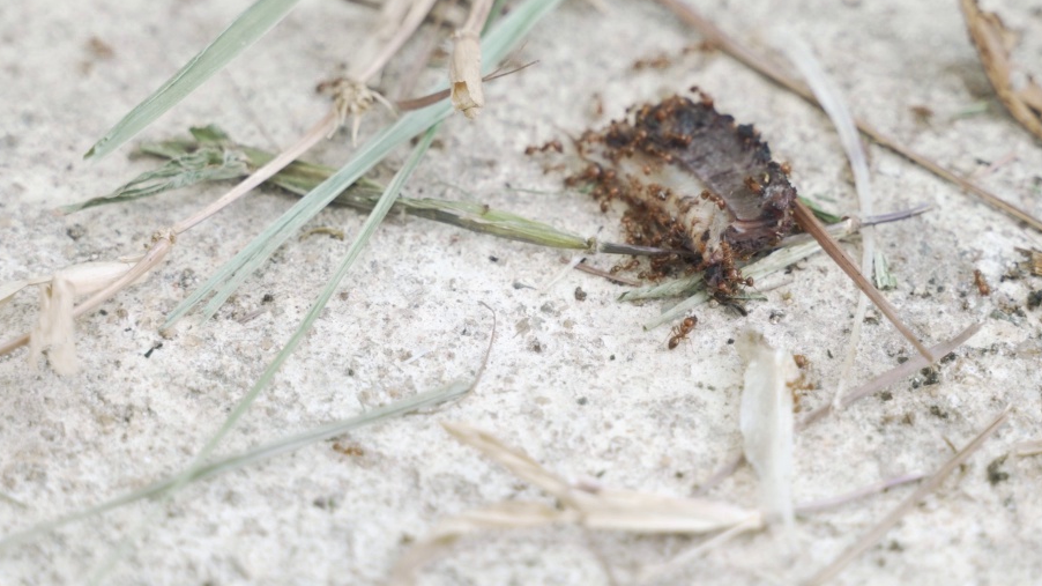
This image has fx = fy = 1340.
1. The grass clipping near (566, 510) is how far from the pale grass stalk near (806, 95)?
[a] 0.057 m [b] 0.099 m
a
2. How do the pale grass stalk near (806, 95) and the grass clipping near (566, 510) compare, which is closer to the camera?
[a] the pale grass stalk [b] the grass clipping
b
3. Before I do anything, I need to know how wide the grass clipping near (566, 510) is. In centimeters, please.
0.4 cm
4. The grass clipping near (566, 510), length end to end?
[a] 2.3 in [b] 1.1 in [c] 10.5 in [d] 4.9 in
b
